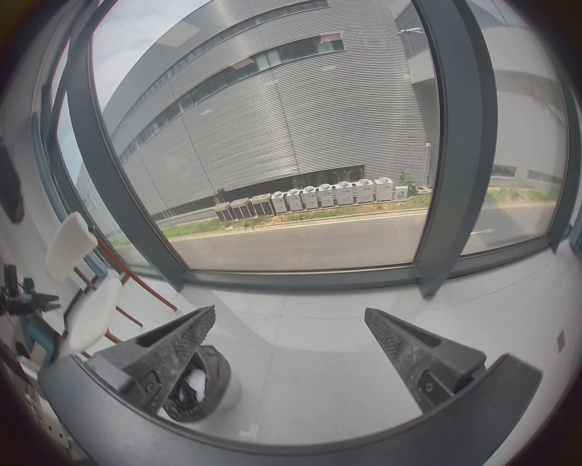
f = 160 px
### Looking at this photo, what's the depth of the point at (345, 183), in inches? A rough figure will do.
19 in

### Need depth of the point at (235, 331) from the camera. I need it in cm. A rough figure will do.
65 cm

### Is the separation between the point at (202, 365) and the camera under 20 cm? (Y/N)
N

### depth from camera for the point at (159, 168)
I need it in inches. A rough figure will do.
22 in

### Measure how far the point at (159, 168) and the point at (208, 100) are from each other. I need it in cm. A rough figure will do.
40 cm

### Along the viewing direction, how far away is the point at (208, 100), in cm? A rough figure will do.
38 cm

